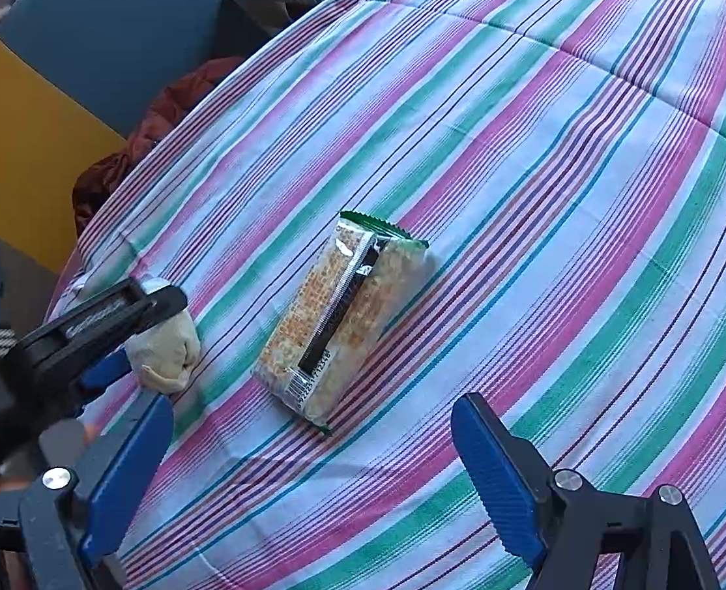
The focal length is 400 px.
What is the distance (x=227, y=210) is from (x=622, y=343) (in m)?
0.274

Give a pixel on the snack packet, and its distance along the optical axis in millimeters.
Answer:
(343, 315), 187 millimeters

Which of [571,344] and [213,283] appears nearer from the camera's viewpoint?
[571,344]

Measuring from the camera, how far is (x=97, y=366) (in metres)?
0.236

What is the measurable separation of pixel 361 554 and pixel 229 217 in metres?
0.243

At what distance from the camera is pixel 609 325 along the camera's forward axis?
0.148 meters

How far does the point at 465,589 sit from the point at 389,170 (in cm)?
22.3

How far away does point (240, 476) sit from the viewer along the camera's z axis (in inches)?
7.99

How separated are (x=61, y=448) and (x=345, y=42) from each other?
0.365m

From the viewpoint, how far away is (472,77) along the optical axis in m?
0.228

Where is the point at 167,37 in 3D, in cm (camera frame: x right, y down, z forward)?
(-37.9, -52.4, 61.5)

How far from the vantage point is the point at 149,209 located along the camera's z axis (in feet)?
1.093

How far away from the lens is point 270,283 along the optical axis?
245mm

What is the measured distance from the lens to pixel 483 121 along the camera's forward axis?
0.700 ft

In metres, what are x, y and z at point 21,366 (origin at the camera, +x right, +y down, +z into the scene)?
(-0.145, 0.033, 0.124)

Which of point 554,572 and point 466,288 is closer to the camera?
point 554,572

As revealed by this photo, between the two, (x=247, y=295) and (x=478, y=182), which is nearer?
(x=478, y=182)

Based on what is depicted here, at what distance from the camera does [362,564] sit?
155 millimetres

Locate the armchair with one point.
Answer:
(53, 90)
